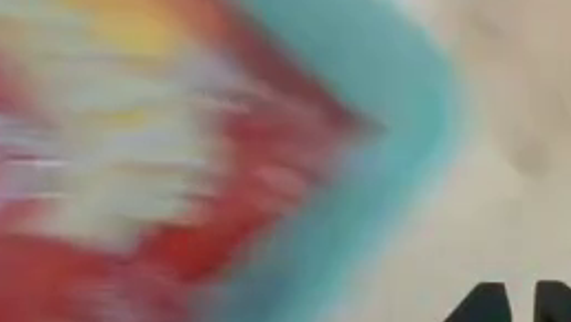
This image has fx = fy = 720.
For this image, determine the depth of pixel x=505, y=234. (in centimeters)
approx. 25.0 cm
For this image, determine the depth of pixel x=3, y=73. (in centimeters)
approx. 17.1 cm
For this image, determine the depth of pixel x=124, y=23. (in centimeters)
approx. 17.7 cm
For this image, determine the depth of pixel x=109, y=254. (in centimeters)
approx. 16.9 cm
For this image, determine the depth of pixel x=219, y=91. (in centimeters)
approx. 17.5 cm
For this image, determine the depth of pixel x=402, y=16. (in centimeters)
approx. 25.0 cm
